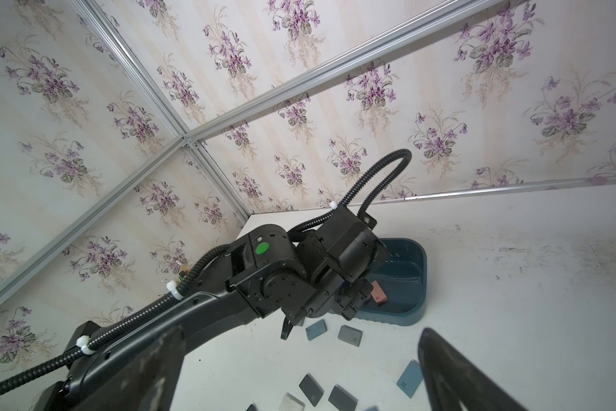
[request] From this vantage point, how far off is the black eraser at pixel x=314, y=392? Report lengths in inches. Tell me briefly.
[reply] Roughly 17.1 inches from the viewpoint.
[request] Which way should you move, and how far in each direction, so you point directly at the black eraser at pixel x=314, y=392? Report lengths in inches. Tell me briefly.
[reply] Roughly 1.2 inches to the right and 15.5 inches down.
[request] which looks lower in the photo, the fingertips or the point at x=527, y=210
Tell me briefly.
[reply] The fingertips are lower in the photo.
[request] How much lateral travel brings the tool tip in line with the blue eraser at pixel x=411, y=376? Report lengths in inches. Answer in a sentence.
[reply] My estimate is 7.3 inches to the right.
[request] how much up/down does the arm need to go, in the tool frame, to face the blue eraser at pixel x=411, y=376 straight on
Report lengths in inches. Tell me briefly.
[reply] Estimate: 12.4 inches down.
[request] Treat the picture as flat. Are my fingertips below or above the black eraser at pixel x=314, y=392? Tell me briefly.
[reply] In the picture, the fingertips are above the black eraser at pixel x=314, y=392.
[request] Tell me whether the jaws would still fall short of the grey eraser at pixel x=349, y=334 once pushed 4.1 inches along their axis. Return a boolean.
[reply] true
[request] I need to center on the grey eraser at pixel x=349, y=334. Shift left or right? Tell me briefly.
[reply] Should be right.
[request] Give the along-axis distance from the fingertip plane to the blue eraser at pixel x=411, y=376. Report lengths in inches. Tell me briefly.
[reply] Roughly 6.6 inches.
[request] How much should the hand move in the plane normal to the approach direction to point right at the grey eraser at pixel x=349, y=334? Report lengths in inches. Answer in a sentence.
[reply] The sideways and vertical offset from the gripper's axis to the grey eraser at pixel x=349, y=334 is 4.1 inches to the right and 13.4 inches down.
